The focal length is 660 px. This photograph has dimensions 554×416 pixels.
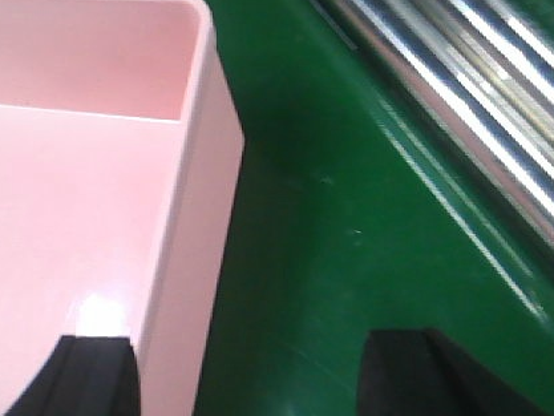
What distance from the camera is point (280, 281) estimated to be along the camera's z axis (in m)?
0.316

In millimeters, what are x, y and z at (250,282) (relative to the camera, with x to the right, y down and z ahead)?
(-13, 36, 320)

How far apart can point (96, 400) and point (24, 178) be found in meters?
0.284

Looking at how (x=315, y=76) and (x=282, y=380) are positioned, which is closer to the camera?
(x=282, y=380)

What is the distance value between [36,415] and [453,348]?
6.2 centimetres

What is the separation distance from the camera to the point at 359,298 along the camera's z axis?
12.12 inches

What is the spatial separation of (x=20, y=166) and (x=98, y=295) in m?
0.090

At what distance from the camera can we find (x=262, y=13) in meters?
0.368

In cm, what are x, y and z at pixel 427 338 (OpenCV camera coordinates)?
(2.4, 2.1, 10.7)

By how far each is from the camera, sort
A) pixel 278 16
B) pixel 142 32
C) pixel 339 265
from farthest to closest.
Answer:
pixel 278 16 > pixel 339 265 > pixel 142 32

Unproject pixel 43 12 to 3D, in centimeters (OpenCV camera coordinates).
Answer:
(-9.9, -8.3, 27.6)

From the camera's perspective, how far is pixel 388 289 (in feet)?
1.007

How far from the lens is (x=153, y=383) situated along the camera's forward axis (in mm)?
240

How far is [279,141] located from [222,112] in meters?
0.066

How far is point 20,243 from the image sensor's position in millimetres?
335

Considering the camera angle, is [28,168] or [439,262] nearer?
[439,262]

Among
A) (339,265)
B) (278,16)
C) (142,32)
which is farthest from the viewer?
(278,16)

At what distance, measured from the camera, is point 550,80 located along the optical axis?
32.7 cm

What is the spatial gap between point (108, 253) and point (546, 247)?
0.675 ft

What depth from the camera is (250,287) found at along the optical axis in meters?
0.319

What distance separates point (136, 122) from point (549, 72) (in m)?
0.209

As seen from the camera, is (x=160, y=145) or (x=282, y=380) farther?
(x=160, y=145)

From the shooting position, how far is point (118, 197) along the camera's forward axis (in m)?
0.333
